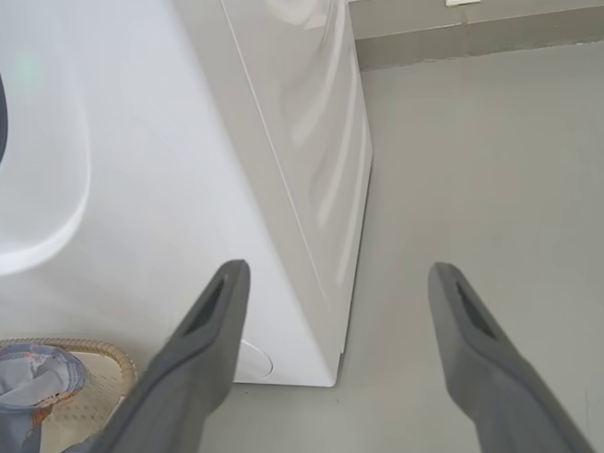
Depth check: which is nearer the camera, point (426, 143) or point (208, 379)?
Answer:
Point (208, 379)
Going by depth from the camera, is point (305, 110) the nearer one relative to point (377, 2)? Answer yes or no.
Answer:
Yes
Of point (8, 334) and point (242, 62), which has the smaller depth?
Answer:
Point (242, 62)
Could you check if point (95, 165) is closer to the camera than 5 inches? Answer yes or no.
Answer:
No
